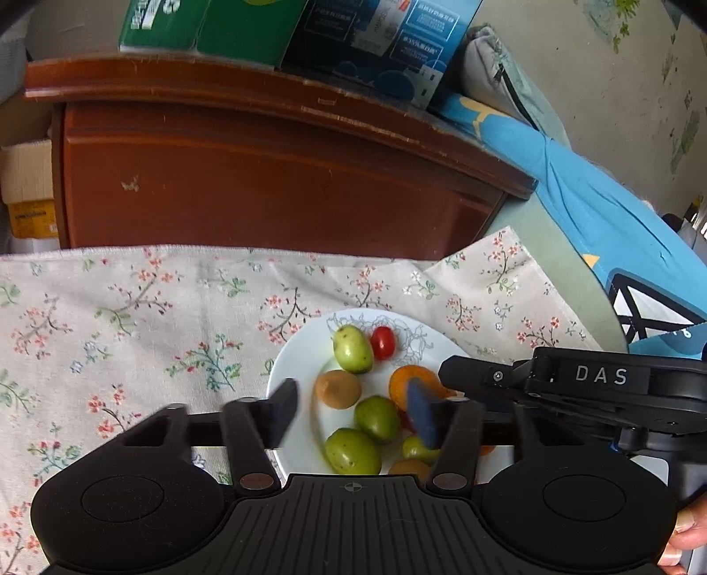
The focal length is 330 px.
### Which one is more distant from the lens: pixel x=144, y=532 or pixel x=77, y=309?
pixel x=77, y=309

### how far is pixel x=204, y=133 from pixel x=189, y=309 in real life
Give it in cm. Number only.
12.7

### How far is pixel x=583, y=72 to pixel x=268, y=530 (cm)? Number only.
112.1

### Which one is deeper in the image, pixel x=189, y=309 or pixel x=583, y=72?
pixel x=583, y=72

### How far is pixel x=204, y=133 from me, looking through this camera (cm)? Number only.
18.8

